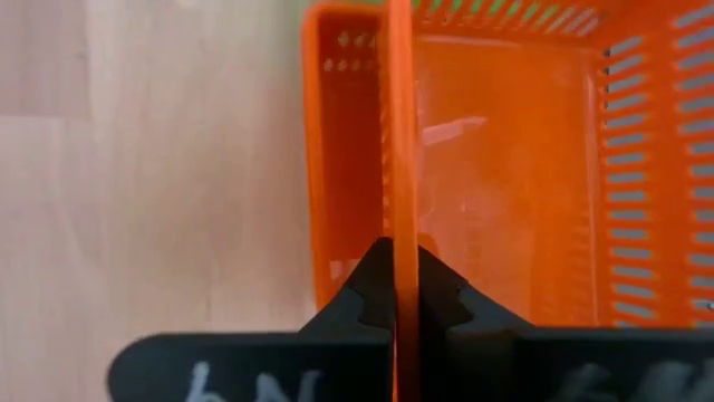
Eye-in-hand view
[INFO] further back: point <527, 135> or point <107, 259>: point <527, 135>
[INFO] point <135, 41> or point <635, 254> farther away: point <635, 254>
[INFO] point <594, 181> depth value: 0.208 meters
